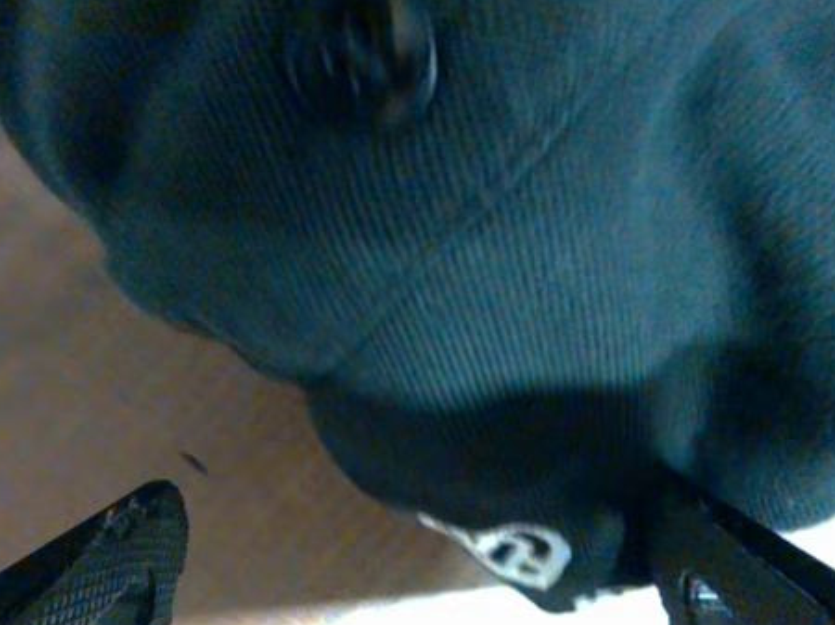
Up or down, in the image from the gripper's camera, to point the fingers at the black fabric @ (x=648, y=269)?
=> Up
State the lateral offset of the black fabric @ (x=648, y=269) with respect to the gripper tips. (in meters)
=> Right 0.03 m
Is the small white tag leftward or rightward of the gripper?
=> Right
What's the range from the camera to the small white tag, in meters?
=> Roughly 0.08 m
